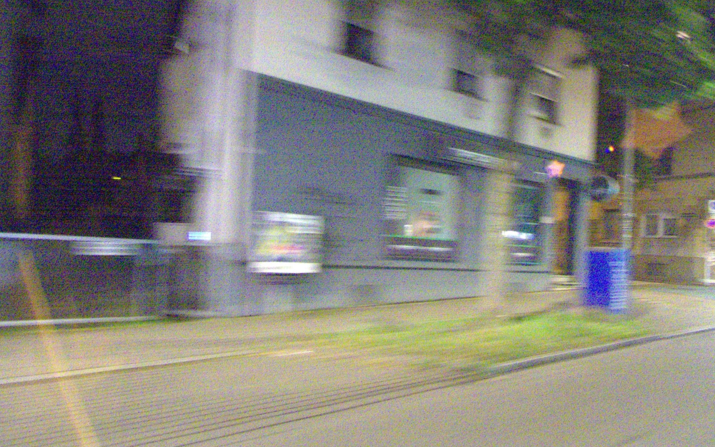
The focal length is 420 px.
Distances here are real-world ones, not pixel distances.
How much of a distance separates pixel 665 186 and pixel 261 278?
72.5 ft

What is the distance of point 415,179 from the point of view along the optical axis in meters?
10.1

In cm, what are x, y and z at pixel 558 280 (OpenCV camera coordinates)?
(588, 161, 1203)

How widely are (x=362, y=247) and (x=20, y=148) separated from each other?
3174 cm

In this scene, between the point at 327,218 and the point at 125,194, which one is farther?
the point at 125,194

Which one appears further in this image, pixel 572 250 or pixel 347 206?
pixel 572 250

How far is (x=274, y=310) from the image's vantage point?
7.69 meters

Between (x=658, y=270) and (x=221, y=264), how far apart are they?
22.6 meters

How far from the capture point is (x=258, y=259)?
25.0 feet

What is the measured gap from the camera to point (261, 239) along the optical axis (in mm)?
7392

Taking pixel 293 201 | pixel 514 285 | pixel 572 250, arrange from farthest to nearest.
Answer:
1. pixel 572 250
2. pixel 514 285
3. pixel 293 201

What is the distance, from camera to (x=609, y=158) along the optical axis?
58.0 feet

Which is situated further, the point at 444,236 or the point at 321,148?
the point at 444,236

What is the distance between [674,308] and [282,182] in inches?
359

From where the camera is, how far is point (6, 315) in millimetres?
7215

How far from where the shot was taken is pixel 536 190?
38.9 feet

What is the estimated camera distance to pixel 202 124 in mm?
9466

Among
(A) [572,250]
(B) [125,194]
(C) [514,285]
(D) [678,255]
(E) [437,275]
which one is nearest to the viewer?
(E) [437,275]

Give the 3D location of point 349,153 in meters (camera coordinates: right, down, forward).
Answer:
(-0.17, -1.39, 8.77)

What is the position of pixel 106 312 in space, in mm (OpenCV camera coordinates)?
(-4384, 1504, 7622)

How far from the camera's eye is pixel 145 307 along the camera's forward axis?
8.32 meters

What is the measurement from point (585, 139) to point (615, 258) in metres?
6.28

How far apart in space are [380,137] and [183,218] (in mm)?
7290
